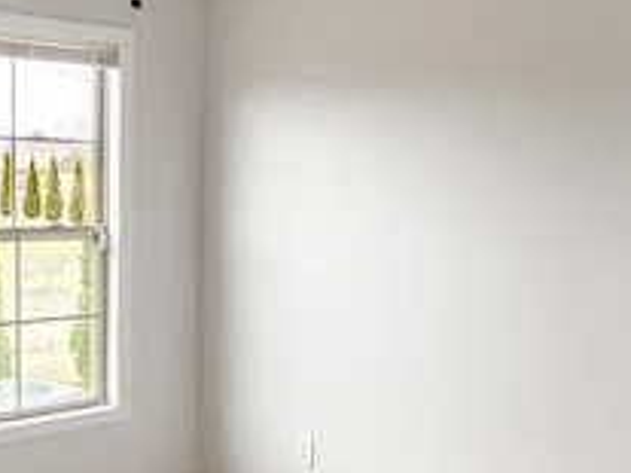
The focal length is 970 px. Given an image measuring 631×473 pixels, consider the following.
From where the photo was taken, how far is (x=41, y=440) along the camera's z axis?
12.3ft

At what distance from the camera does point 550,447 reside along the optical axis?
3258 mm

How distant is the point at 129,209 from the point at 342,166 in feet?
3.00

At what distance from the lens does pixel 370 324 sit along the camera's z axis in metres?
3.75

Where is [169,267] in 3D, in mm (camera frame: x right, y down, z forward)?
(-652, 137, 4227)

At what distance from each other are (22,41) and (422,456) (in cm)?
215

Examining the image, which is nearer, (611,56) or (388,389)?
(611,56)

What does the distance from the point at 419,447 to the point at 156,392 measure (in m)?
1.23

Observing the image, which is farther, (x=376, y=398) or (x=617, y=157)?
(x=376, y=398)

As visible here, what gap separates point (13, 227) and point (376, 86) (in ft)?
4.88

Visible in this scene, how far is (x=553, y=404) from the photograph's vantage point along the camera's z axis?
3.25 m

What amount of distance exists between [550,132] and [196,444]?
2.13 m

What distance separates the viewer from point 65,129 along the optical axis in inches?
154

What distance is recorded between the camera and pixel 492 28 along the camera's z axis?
3397 mm

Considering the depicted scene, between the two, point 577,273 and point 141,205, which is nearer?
point 577,273

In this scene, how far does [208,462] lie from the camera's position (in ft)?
14.3

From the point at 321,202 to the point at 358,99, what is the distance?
16.8 inches

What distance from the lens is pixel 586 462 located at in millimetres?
3175

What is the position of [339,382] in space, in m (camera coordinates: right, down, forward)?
(0.08, 0.58, 3.85)

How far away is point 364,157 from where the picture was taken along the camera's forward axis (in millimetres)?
3761

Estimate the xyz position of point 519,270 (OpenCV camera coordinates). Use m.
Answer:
(0.65, 0.12, 3.33)
